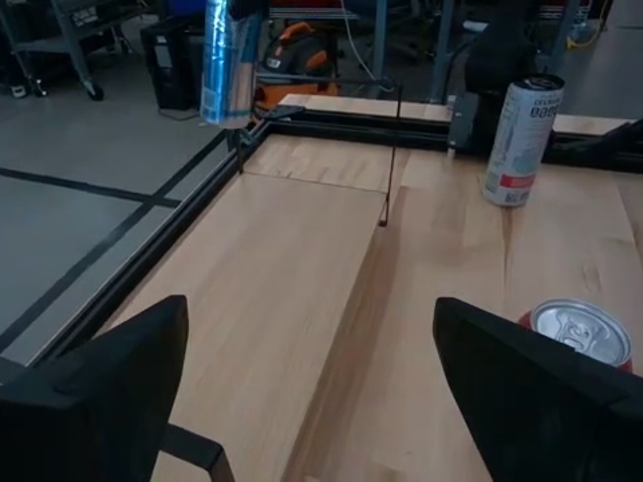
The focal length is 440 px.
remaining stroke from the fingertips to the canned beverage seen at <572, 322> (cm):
14.1
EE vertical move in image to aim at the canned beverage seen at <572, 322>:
down
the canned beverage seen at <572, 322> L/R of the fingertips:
right
